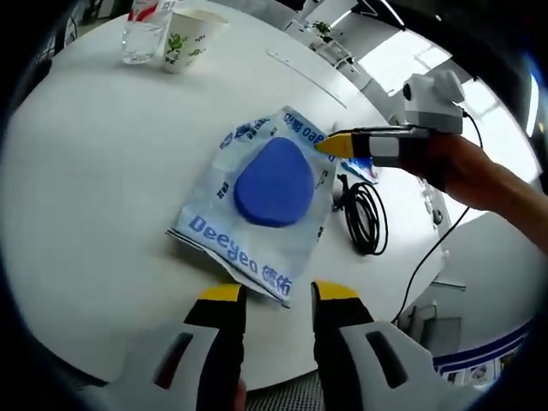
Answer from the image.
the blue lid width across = 69 mm
